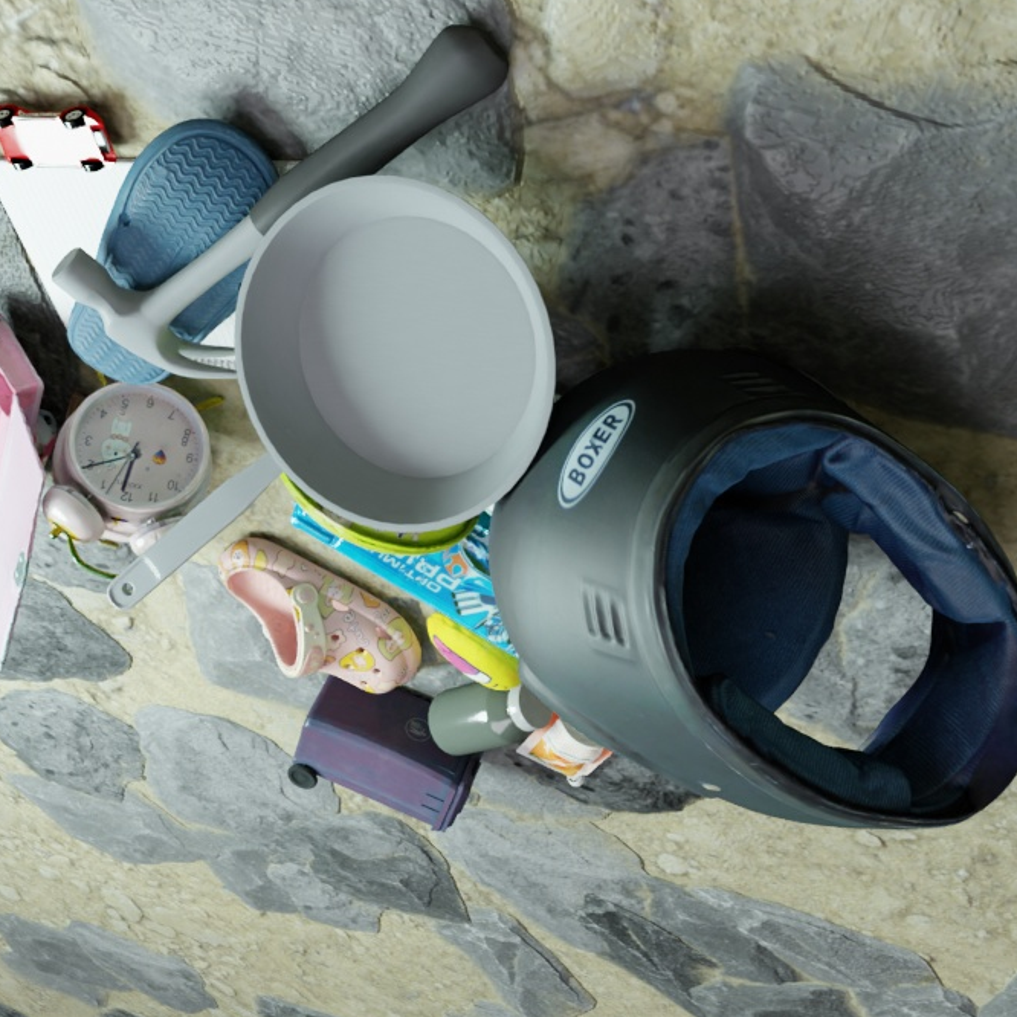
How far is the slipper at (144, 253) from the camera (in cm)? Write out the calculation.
Edge pixels: (223, 122), (119, 382)
Real size across the view ≈ 18.1 cm
Apparent size = sqrt((223 - 119)^2 + (382 - 122)^2) = 280 px
Focal length ≈ 1400 px
Depth = focal length * real size / apparent size = 1400 * 18.1 / 280 = 90.5 cm
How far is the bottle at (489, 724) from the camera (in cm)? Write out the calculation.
Edge pixels: (429, 732), (552, 713)
Real size across the view ≈ 10.8 cm
Apparent size = sqrt((552 - 429)^2 + (732 - 713)^2) = 124 px
Depth = focal length * real size / apparent size = 1400 * 10.8 / 124 = 121.9 cm
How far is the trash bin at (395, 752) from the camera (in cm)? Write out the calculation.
Edge pixels: (304, 722), (475, 776)
Real size across the view ≈ 16.4 cm
Apparent size = sqrt((475 - 304)^2 + (776 - 722)^2) = 179 px
Depth = focal length * real size / apparent size = 1400 * 16.4 / 179 = 128.3 cm
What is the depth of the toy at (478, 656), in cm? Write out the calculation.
Edge pixels: (426, 628), (519, 682)
Real size across the view ≈ 8.9 cm
Apparent size = sqrt((519 - 426)^2 + (682 - 628)^2) = 108 px
Depth = focal length * real size / apparent size = 1400 * 8.9 / 108 = 115.4 cm
